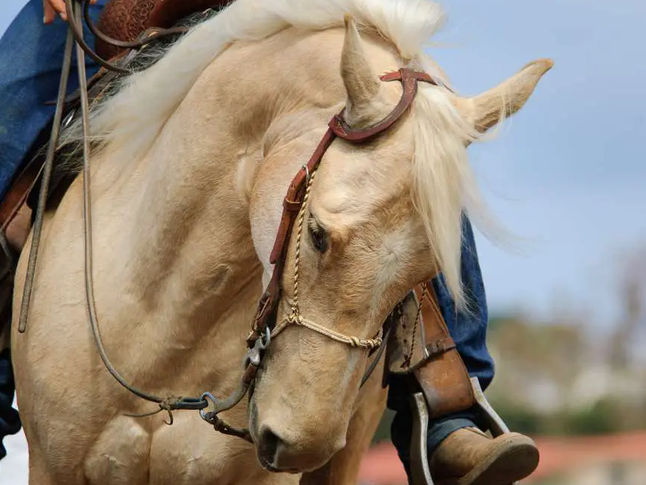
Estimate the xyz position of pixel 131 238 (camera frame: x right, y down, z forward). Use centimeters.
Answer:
(-69, -1, 915)

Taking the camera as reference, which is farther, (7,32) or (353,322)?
(7,32)

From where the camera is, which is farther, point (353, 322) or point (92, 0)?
point (92, 0)

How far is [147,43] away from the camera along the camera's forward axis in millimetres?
9722

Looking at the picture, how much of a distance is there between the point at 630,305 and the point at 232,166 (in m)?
28.9

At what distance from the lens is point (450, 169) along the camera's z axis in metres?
7.58

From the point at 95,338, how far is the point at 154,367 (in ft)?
0.77

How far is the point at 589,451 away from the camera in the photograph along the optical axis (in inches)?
1124

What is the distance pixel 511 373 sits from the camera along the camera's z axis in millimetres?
35768

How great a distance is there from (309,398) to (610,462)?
19.9 metres

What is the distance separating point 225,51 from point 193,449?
4.61 ft

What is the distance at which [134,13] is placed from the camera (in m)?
10.3

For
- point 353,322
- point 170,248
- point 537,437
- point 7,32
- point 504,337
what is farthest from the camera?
point 504,337

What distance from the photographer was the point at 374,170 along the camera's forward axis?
7511 mm

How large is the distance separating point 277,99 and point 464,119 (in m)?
0.71

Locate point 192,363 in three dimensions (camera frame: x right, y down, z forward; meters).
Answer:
(-0.46, 0.43, 8.96)

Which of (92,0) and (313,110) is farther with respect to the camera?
(92,0)

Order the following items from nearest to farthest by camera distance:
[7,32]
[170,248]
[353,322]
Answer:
[353,322], [170,248], [7,32]

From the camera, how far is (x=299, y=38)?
8.41 meters

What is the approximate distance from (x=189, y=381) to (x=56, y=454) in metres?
0.58

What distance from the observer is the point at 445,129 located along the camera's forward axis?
7713mm

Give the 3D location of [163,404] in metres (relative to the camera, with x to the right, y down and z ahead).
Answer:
(-0.56, 0.56, 8.82)

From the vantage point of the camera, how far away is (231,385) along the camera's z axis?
891 cm
